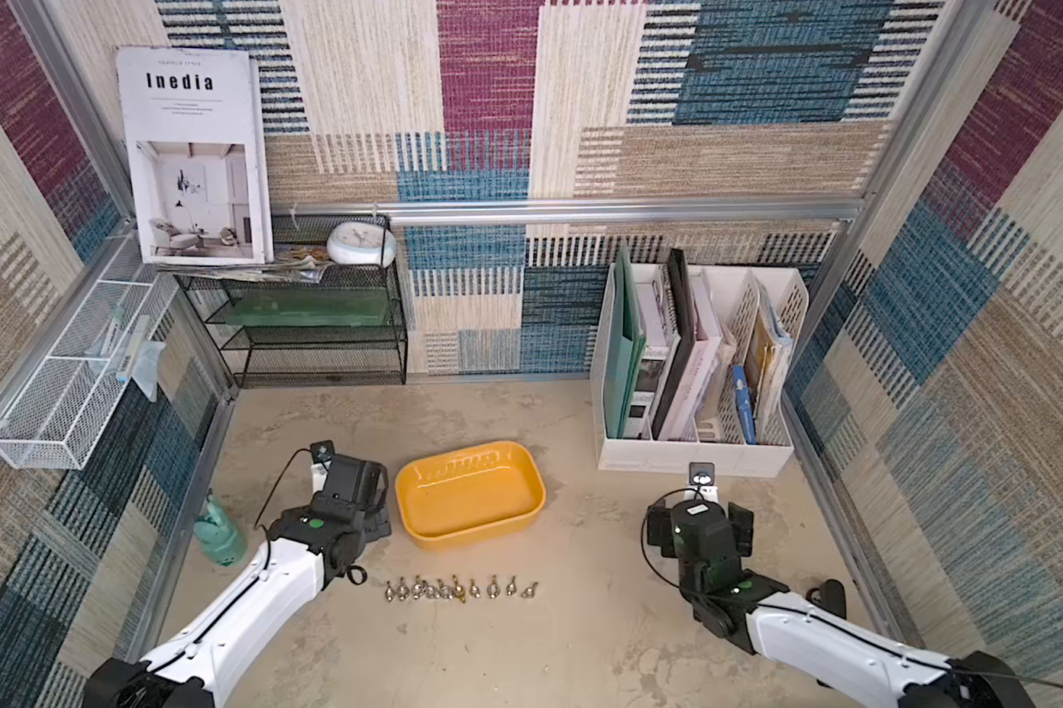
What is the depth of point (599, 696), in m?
0.825
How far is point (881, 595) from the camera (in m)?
0.968
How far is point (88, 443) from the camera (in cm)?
69.6
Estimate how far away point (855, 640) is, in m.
0.524
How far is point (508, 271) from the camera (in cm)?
108.4
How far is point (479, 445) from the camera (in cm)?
105.8
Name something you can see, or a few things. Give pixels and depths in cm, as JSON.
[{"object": "Inedia white magazine", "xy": [202, 180], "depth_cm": 79.5}, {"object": "white round clock", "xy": [348, 241], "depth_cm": 91.3}, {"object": "black binder", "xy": [676, 259], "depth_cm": 97.0}, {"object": "black wire shelf rack", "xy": [266, 319], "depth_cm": 93.9}, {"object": "green spray bottle", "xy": [224, 544], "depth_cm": 92.9}, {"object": "white file organizer box", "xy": [692, 365], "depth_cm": 88.1}]
